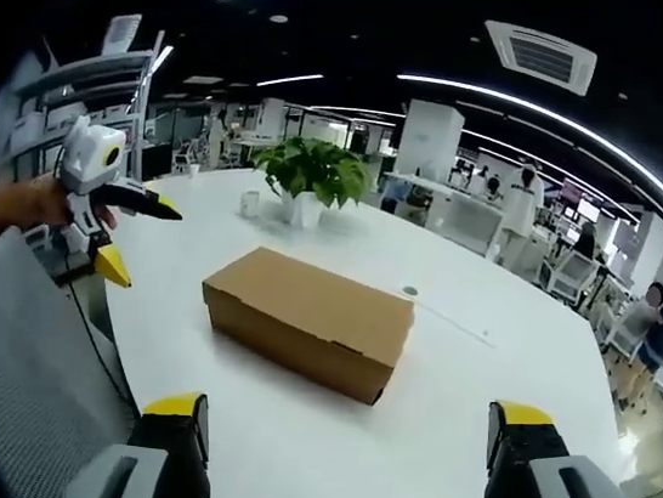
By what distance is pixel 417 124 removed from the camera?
487.1 centimetres

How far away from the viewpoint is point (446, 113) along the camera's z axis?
14.768ft

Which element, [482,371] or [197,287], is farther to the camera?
[197,287]

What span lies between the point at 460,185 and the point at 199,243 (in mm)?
5569

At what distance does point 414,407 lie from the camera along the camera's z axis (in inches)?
11.93

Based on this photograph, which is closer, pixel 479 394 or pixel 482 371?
pixel 479 394

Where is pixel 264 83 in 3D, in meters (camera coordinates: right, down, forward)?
(-1.670, -4.080, 5.156)

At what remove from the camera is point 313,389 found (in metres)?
0.32

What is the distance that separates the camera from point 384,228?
1020 mm

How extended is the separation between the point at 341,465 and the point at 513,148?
6.92 metres

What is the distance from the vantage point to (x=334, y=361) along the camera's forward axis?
29.4 cm

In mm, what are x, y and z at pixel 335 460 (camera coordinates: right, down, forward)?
(1, 240, 219)

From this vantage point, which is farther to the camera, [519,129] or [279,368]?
[519,129]

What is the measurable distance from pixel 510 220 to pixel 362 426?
276.3 cm

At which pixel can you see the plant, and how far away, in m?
(309, 179), 0.759 m

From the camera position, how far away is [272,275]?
398 mm

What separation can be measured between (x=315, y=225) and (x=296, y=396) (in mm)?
670

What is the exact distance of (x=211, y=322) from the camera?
385mm

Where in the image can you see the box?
[309, 318]
